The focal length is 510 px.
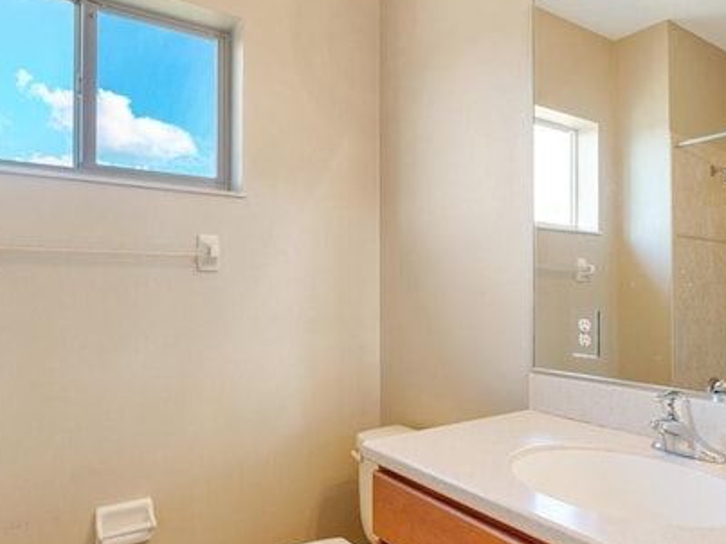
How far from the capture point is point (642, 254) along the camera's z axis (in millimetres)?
1238

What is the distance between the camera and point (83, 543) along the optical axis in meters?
1.58

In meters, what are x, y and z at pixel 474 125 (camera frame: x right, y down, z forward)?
(0.38, -0.48, 1.69)

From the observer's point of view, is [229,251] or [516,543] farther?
[229,251]

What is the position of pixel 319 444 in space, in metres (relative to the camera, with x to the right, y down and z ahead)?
(-0.16, 0.68, 1.97)

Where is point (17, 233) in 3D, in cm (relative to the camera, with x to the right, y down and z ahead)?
(-98, -10, 155)

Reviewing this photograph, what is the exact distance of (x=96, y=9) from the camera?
5.97 ft

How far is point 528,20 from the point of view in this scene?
1518mm

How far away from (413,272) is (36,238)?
1.20 m

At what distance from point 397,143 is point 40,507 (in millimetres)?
1707

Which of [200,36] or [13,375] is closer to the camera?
[13,375]

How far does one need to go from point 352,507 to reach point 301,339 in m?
0.73

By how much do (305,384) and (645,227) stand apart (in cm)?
130

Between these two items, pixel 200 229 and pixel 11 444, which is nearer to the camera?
pixel 11 444

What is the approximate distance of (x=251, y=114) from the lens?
190 centimetres

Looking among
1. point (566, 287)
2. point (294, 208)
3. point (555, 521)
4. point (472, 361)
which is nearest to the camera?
point (555, 521)

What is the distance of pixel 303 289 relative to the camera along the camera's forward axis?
198 cm

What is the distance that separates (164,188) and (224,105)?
0.45 meters

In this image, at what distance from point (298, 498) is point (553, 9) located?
1.85 metres

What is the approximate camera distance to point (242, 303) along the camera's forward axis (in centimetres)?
185

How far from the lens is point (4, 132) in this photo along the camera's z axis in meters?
1.70

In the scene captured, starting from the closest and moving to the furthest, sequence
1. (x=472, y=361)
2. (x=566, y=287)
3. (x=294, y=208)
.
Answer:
(x=566, y=287) < (x=472, y=361) < (x=294, y=208)

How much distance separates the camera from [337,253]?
206 cm
